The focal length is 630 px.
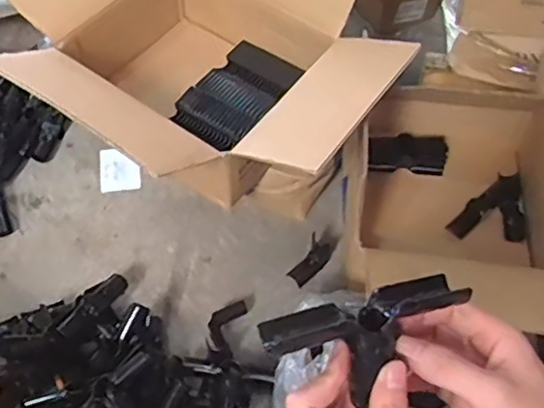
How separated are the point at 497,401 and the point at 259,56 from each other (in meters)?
0.76

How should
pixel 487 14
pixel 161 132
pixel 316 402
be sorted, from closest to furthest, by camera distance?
pixel 316 402 < pixel 161 132 < pixel 487 14

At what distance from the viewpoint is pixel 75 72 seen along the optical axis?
81.8cm

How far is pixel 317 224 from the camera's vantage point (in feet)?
3.44

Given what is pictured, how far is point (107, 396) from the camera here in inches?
30.62

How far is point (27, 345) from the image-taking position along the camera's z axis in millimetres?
825

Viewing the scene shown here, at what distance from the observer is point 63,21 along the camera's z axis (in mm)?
918

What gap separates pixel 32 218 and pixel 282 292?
43.5 cm

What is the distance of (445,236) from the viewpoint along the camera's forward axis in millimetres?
972

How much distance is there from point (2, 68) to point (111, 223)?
0.34 metres

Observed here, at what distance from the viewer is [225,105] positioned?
991 millimetres

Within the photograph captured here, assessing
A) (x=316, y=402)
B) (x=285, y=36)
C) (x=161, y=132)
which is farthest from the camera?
(x=285, y=36)

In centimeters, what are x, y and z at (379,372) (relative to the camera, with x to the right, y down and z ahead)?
(6.4, 10.0, 37.2)

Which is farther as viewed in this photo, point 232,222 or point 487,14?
point 232,222

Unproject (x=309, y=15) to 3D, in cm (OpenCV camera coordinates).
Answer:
(5.6, -28.1, 94.8)

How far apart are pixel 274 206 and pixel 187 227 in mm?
150

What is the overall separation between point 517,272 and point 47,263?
699 mm

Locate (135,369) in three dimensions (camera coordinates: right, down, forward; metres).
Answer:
(-0.171, 0.208, 0.792)

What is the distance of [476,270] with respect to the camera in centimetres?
82.0

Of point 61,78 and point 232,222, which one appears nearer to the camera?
point 61,78

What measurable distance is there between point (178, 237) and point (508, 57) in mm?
582

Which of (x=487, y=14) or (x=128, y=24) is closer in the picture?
(x=487, y=14)

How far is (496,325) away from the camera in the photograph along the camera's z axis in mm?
395
